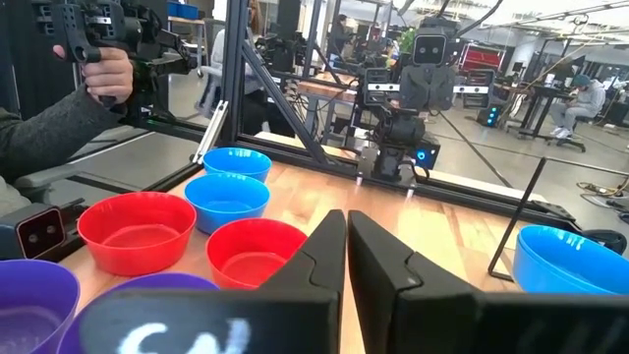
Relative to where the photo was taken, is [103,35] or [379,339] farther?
[103,35]

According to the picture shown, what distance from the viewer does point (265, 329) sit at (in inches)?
1.47

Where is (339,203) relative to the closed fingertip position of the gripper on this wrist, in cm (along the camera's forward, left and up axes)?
(39.5, -4.0, -2.2)

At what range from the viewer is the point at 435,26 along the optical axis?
1.524 feet

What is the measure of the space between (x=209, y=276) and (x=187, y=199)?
0.112 metres

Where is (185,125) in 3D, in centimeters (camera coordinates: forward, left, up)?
(65.2, 24.3, 10.3)

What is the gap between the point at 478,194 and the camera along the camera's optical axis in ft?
1.902

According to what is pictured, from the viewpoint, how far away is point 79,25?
1.294 feet

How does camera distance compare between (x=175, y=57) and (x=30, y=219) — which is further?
(x=175, y=57)

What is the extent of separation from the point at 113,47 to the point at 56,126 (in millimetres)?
200

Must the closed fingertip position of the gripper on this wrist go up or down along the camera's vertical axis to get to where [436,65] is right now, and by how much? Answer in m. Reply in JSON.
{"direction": "up", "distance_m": 0.177}

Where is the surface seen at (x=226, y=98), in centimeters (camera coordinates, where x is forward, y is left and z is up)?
(58.9, 14.5, 14.1)

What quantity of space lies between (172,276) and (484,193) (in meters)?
0.531

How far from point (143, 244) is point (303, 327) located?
358 mm

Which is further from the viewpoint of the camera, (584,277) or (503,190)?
(503,190)

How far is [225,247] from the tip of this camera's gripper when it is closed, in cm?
25.4

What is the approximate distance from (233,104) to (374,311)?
56.2cm

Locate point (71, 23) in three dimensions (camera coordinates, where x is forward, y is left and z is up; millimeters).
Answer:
(393, 285, 186)

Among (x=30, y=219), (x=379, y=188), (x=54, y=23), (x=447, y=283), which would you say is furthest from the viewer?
(x=379, y=188)

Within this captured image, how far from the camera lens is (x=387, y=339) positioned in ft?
0.224

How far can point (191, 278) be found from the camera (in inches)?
10.42

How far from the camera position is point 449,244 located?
44.3cm

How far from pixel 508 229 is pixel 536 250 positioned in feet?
0.118

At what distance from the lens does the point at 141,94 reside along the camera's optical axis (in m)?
0.601

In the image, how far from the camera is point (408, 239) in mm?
441

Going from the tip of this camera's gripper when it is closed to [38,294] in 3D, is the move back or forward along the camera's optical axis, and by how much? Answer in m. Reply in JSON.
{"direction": "forward", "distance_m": 0.144}

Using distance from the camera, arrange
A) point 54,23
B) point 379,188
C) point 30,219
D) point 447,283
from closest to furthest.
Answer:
point 447,283, point 30,219, point 54,23, point 379,188
